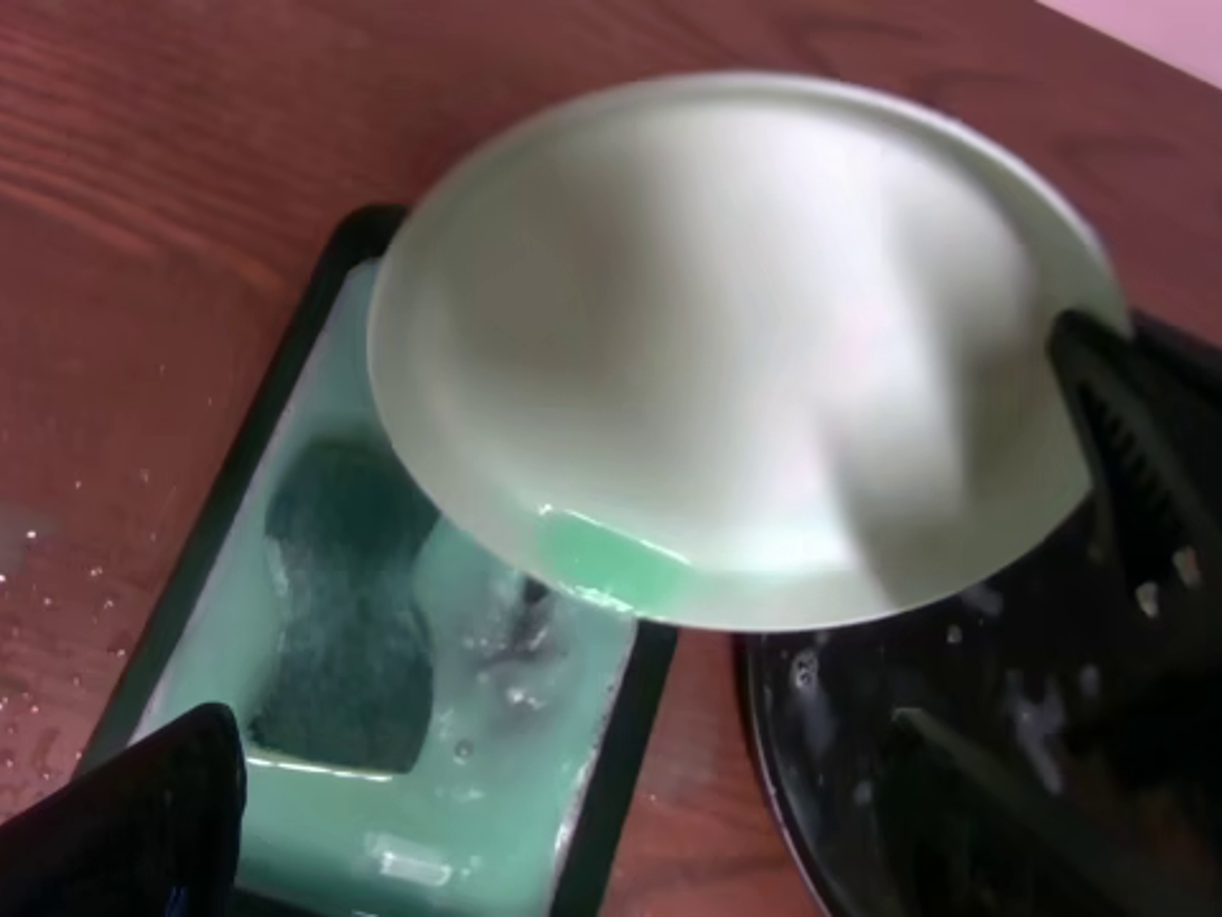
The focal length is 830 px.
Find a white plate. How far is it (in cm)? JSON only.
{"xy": [721, 291], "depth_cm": 20.1}
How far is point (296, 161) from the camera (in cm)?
36.8
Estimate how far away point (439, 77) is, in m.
0.397
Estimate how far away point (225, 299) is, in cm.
34.6
